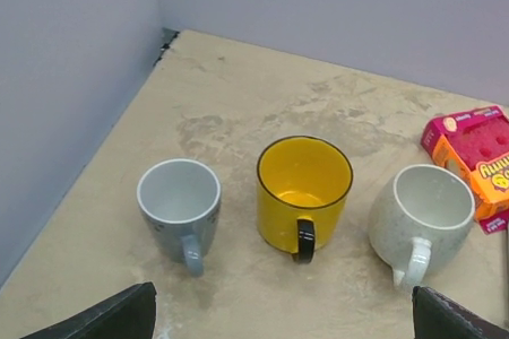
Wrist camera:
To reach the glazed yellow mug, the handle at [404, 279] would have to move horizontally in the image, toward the left.
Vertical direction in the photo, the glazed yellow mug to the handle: down.
